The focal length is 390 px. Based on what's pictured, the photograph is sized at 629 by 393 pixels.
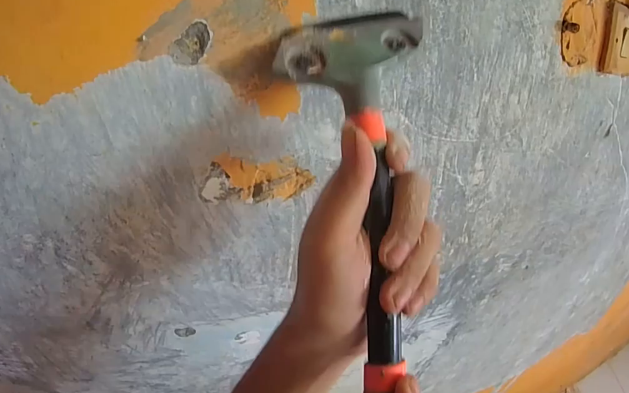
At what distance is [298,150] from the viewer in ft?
0.92

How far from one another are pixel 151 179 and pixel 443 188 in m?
0.25

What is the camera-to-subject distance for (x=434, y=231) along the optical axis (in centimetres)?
20.4

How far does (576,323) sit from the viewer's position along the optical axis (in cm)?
80.3

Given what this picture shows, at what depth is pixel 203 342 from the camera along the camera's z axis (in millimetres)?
389

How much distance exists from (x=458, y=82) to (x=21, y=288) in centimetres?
43.0

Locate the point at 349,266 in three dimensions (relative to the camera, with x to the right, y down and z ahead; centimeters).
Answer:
(1.7, 3.3, 18.5)

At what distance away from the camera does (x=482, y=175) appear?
35.5 centimetres

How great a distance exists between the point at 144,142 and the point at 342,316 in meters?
0.17

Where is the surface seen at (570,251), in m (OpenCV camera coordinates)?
(0.433, 0.088, 0.531)

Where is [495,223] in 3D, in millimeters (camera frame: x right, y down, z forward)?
(212, 31, 410)

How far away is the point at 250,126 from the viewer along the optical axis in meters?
0.26

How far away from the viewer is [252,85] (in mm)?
240

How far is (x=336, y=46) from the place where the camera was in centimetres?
21.7

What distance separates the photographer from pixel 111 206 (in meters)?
0.26

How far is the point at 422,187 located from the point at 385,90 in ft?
0.33
